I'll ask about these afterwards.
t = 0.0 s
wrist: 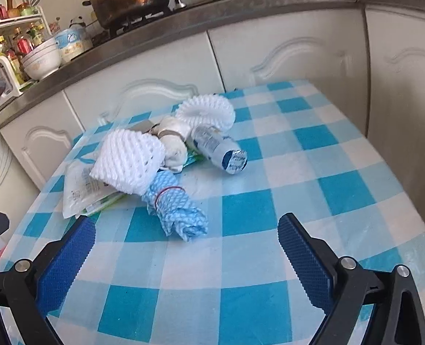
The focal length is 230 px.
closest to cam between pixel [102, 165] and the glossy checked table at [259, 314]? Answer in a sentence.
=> The glossy checked table at [259, 314] is closer.
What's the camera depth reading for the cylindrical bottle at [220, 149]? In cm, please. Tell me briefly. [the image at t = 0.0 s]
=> 27.1cm or so.
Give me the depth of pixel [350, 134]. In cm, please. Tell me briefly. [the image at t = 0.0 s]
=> About 28.4cm.
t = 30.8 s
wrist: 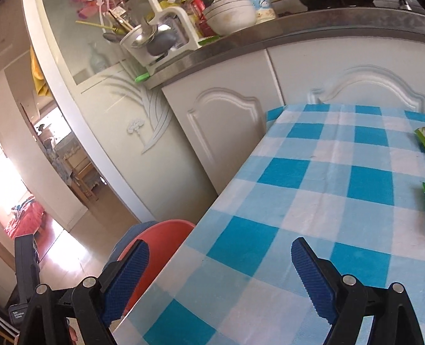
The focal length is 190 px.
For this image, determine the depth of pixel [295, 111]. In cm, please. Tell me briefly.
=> About 36.9cm from the camera.
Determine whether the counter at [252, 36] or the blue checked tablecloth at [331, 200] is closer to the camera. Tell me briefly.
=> the blue checked tablecloth
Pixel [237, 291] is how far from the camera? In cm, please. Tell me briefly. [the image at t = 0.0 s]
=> Depth: 17.2cm.
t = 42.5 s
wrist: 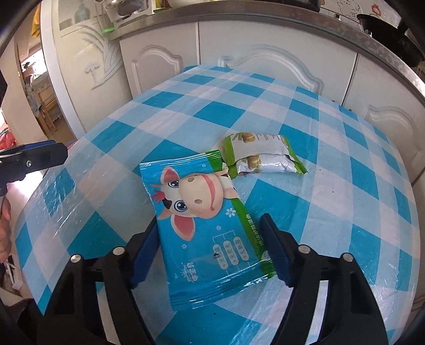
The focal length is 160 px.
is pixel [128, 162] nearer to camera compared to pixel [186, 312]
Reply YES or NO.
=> NO.
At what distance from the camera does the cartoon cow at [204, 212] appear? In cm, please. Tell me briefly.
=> Close to 11.4cm.
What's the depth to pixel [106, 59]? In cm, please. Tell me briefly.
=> 47.8cm or so.
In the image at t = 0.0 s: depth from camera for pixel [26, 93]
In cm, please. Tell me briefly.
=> Maybe 46.0cm.
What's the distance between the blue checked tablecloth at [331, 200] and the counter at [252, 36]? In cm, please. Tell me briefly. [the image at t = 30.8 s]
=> About 35.5cm.
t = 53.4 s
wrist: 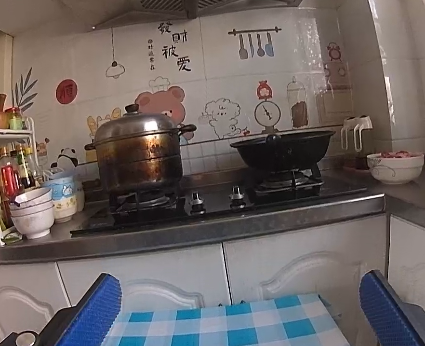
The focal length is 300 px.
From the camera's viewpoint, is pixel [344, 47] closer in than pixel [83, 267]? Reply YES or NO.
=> NO.
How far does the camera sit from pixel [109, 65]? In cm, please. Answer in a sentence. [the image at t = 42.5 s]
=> That's 51.3cm.
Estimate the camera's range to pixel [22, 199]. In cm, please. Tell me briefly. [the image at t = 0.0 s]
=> About 71.1cm from the camera.
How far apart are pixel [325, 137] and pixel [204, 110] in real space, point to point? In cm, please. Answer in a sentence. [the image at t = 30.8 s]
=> They're about 40.5cm apart.
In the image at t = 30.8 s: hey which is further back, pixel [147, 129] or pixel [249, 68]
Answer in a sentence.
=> Pixel [147, 129] is further away.
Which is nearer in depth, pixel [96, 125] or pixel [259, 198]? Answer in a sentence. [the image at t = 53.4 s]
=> It looks like pixel [259, 198] is nearer.
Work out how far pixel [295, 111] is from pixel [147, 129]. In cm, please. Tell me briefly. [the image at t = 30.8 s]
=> Roughly 53.9cm.
